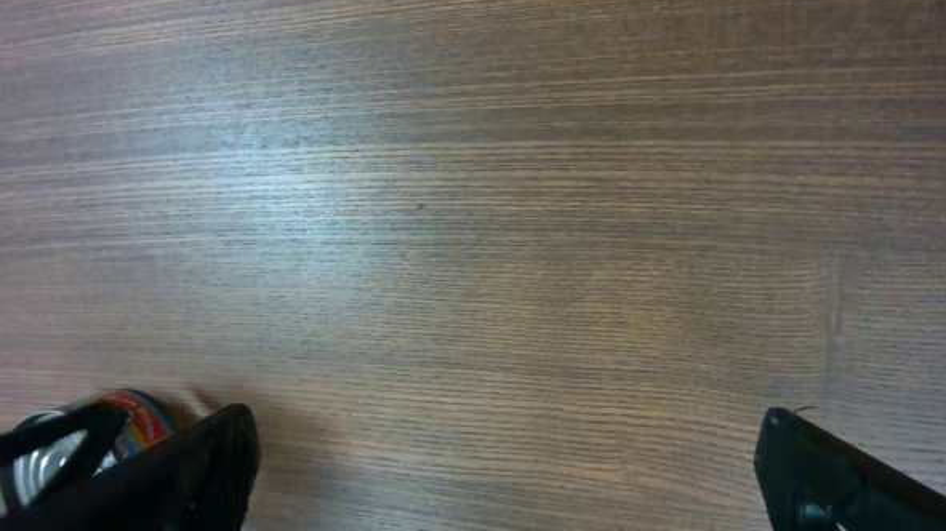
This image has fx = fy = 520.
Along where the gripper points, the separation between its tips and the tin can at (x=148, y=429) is 12.0 centimetres.
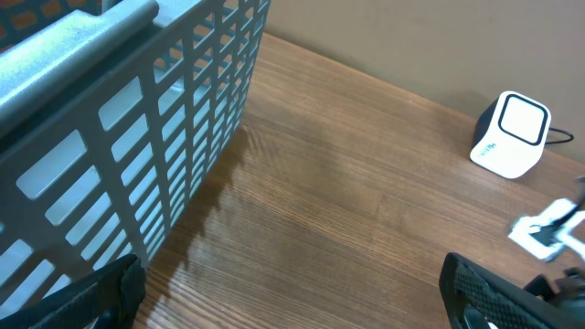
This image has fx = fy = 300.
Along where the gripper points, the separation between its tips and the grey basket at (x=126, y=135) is 5.8 centimetres.
